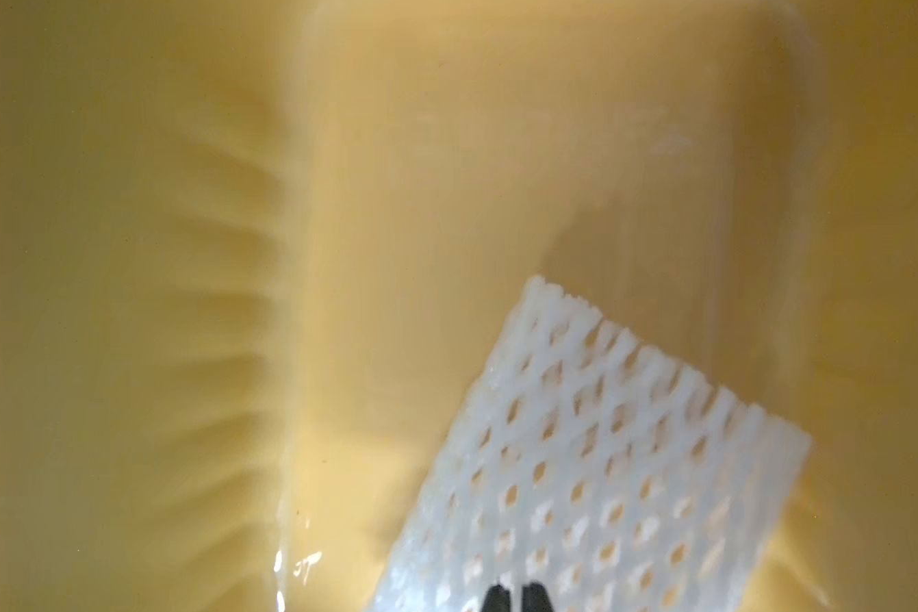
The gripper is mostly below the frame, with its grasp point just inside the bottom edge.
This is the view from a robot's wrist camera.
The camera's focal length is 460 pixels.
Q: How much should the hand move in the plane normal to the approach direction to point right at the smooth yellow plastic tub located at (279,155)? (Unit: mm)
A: left by 60 / up by 76
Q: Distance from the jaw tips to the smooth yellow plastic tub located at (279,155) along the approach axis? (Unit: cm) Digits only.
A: 6.7
